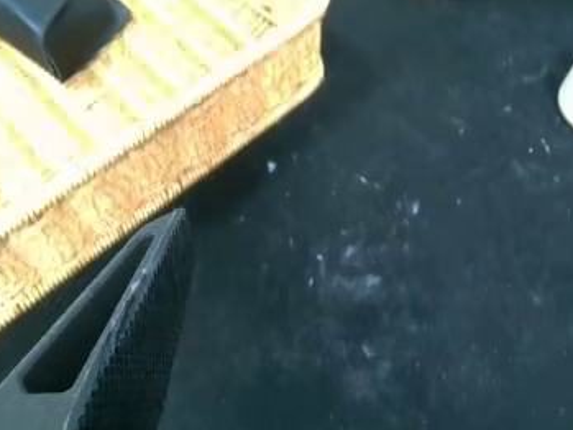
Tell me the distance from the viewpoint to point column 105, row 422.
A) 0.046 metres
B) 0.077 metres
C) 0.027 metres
B

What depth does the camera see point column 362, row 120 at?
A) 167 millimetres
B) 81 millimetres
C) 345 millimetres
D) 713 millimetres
C

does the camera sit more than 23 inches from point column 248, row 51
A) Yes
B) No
B

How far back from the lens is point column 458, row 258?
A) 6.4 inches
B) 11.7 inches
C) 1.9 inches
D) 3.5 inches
B

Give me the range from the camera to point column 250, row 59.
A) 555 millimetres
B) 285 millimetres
B

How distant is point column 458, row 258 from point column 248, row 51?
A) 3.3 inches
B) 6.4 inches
B

